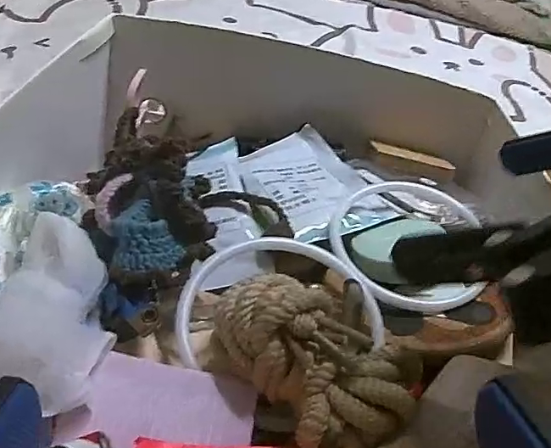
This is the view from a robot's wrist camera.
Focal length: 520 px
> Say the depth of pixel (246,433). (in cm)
Depth: 16.3 centimeters.
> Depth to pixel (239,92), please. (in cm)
Estimated at 33.8 centimeters.
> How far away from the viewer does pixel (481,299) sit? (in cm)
22.7 centimeters.
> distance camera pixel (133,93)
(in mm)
295 millimeters, roughly.
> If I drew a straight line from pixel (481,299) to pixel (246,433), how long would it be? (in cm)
Close to 12.7 centimeters.
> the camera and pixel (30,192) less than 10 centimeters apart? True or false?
False.
